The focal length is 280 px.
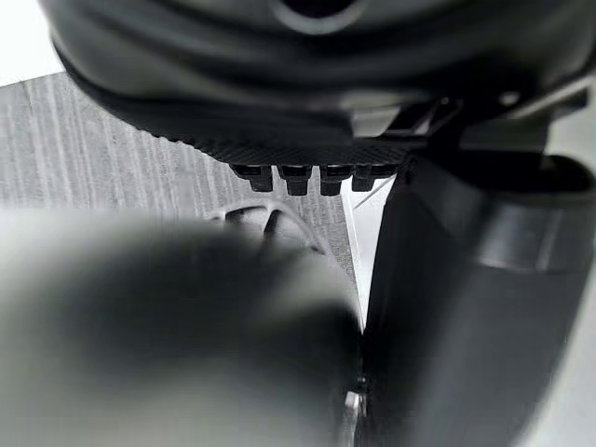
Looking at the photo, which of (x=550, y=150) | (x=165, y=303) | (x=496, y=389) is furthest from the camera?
(x=550, y=150)

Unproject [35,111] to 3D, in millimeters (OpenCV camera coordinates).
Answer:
(-593, -272, 586)

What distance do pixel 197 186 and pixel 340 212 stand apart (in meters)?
0.305

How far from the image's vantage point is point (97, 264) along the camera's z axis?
0.074m

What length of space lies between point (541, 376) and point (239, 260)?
0.245 ft

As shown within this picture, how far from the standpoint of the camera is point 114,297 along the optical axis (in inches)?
2.51

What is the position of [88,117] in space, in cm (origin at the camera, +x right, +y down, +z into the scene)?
(-47.0, -25.3, 58.4)

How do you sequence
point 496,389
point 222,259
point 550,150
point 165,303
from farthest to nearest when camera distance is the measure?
point 550,150, point 222,259, point 165,303, point 496,389

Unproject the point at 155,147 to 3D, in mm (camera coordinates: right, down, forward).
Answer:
(-328, -189, 584)

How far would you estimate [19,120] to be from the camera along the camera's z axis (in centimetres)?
58.8

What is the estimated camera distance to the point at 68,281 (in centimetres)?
6.8

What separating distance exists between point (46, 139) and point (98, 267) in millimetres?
759

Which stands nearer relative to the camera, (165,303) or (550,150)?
(165,303)

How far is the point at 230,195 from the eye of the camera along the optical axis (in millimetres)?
585

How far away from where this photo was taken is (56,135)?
0.587 meters

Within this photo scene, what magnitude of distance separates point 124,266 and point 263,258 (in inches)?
1.54

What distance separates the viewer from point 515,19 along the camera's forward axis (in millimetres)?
36

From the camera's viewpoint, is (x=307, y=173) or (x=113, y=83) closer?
(x=113, y=83)

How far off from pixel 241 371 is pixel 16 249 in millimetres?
100

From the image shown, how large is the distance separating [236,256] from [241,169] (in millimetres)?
53

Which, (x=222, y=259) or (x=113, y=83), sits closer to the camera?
(x=113, y=83)

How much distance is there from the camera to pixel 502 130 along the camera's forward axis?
45 millimetres

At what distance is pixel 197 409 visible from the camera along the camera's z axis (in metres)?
0.047
